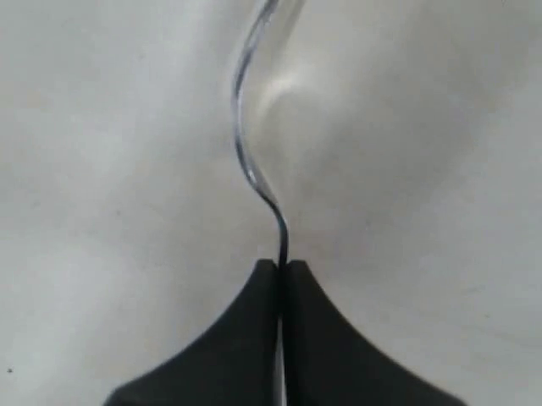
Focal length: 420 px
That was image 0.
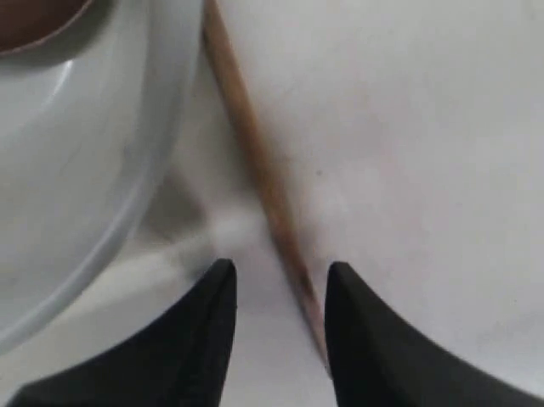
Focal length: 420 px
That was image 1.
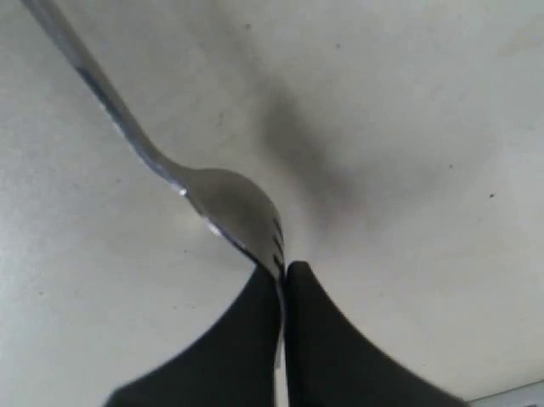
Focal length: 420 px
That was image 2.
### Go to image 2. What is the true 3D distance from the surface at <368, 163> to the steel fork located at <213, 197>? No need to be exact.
4 centimetres

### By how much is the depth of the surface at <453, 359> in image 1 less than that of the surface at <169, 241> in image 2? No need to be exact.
6 centimetres

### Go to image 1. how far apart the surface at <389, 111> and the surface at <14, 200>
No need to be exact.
10 centimetres

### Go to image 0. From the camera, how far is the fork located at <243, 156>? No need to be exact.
12 centimetres

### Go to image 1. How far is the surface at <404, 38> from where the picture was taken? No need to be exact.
11 centimetres

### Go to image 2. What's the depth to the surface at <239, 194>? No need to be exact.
12 centimetres

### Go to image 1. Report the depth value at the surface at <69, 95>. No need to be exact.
11 centimetres

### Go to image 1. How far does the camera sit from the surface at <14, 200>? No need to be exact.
11 centimetres

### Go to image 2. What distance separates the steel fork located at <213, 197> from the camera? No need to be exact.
11 centimetres

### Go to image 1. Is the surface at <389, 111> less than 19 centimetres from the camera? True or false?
true

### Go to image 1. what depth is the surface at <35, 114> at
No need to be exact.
11 centimetres

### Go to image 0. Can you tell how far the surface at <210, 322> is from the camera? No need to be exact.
14 centimetres

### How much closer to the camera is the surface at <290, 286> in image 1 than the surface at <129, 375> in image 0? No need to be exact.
3 centimetres

